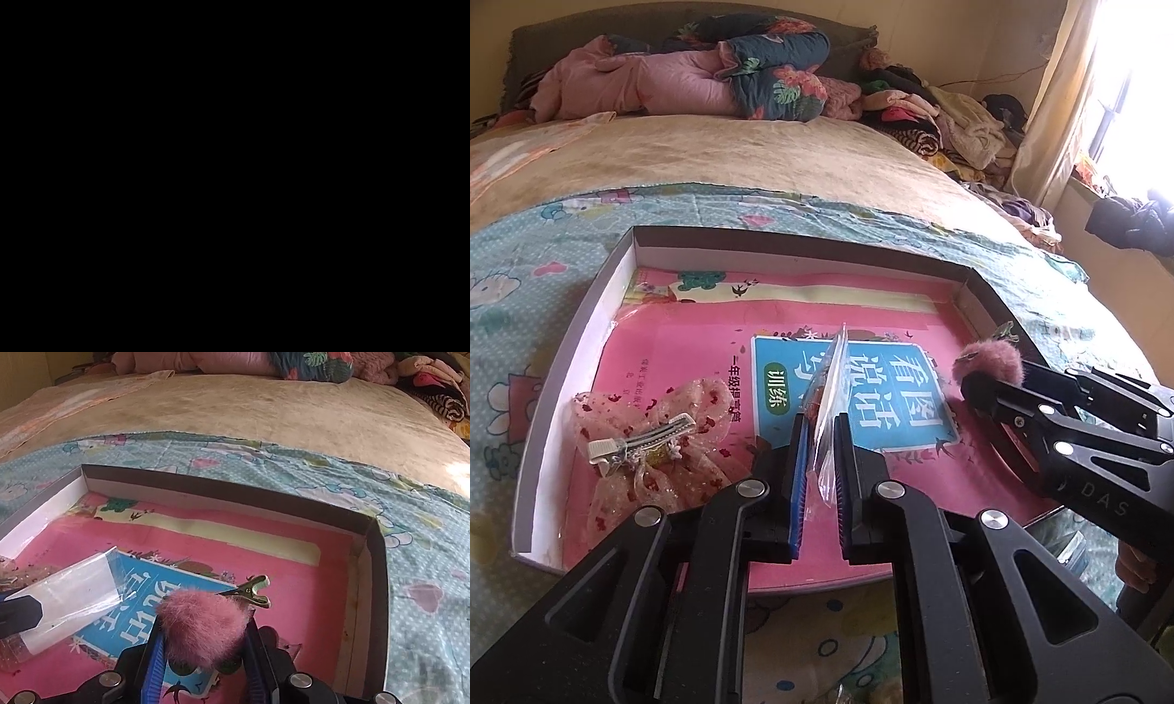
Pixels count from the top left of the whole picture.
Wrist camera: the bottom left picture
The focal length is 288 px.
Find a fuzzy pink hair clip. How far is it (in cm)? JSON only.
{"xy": [204, 626], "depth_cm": 10.3}
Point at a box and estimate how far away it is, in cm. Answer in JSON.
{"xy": [375, 584], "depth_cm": 16.0}
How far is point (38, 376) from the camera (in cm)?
200.1
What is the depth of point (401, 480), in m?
0.31
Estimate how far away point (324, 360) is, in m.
0.80
